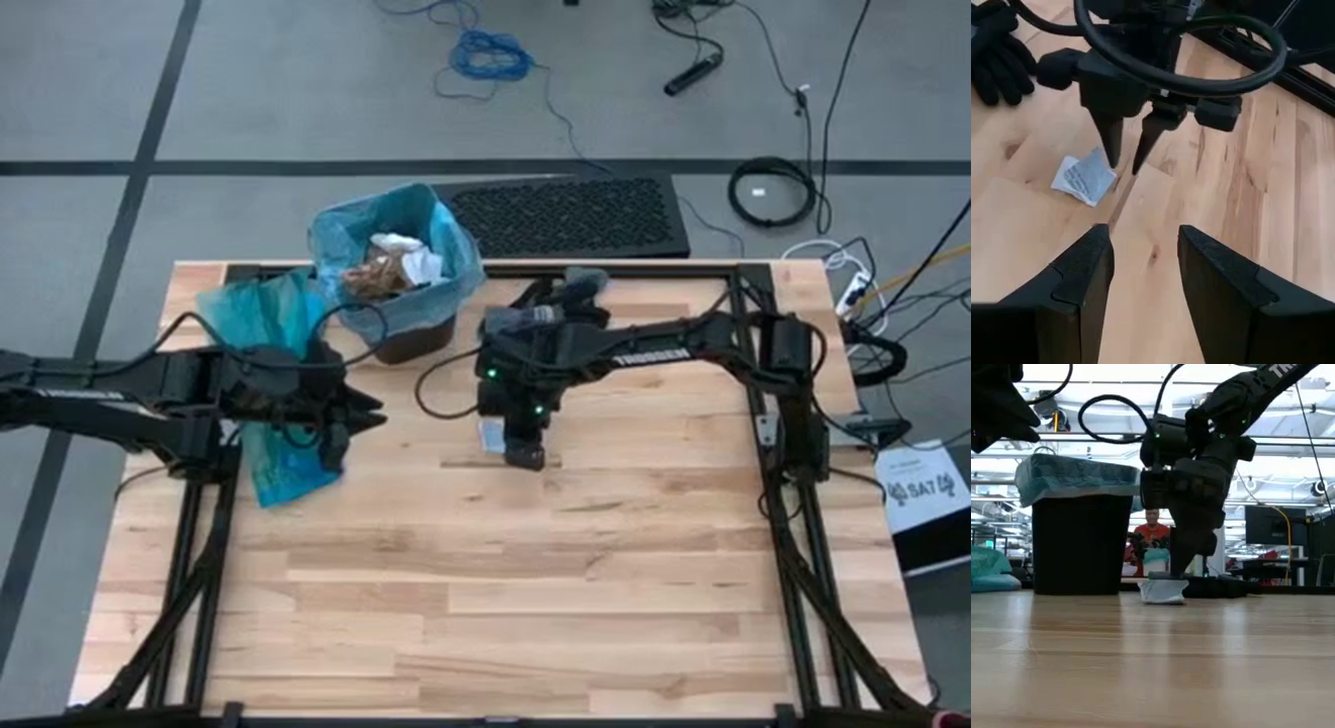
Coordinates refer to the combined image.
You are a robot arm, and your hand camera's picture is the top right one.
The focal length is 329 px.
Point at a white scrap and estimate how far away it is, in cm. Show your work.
Pixel: (1085, 177)
Endpoints: (1062, 161), (1112, 184)
Size in pixels = sqrt((1112 - 1062)**2 + (184 - 161)**2) = 55 px
Actual size ~ 6.1 cm
Distance = focal length * actual size / size in pixels = 329 * 6.1 / 55 = 36.5 cm
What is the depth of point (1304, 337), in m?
0.05
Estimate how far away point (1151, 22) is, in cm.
24.3
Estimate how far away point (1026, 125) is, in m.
0.38
